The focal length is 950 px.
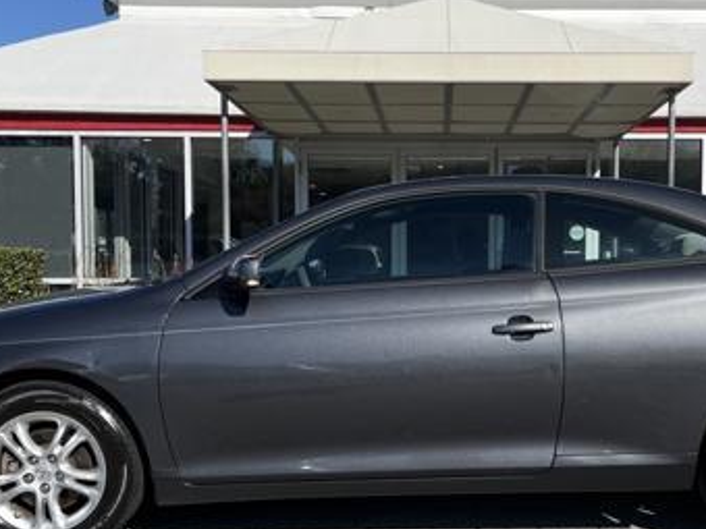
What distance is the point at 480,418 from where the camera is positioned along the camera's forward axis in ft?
13.0

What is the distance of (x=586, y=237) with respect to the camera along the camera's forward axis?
421cm

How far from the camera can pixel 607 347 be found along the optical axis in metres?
3.92

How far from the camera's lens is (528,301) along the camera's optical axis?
400 centimetres

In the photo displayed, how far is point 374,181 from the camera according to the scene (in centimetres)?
1272

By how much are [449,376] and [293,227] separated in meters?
0.96

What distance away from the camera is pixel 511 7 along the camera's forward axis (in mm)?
13816

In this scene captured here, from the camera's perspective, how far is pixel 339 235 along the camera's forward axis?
429cm

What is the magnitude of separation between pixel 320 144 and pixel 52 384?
8.54 metres

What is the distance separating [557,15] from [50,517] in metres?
11.6

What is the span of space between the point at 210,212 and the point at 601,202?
8649 millimetres

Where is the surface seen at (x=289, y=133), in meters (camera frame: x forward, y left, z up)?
(11.92, 0.76, 1.60)

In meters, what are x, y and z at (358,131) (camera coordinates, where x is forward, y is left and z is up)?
(11.86, -0.08, 1.63)

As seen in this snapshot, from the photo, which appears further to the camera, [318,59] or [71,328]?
[318,59]

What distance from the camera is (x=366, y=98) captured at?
31.3 ft

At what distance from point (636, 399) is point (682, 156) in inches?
335

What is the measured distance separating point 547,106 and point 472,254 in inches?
236

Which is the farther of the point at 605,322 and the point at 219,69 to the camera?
the point at 219,69

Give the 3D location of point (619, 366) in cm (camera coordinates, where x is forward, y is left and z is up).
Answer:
(391, -113, -43)

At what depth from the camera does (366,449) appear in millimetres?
4004
